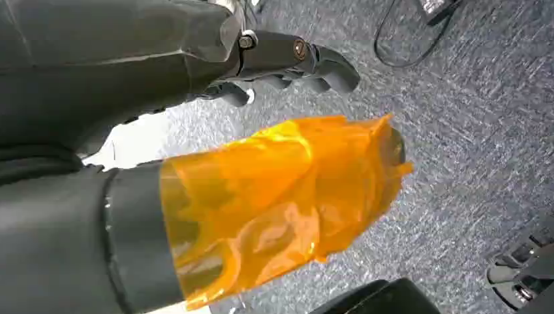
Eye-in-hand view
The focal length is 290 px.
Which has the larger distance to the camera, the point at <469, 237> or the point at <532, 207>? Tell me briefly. The point at <469, 237> is the more distant one.
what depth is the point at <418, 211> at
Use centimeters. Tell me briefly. The camera is 57.9cm from the point at <418, 211>.
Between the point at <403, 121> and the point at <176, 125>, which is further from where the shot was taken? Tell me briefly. The point at <176, 125> is the farther one.
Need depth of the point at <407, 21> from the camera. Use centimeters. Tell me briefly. The depth is 56.8cm.
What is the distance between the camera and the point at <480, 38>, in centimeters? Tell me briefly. About 47.4cm.
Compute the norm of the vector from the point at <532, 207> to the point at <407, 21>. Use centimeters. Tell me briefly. Best guess: 40.2cm.
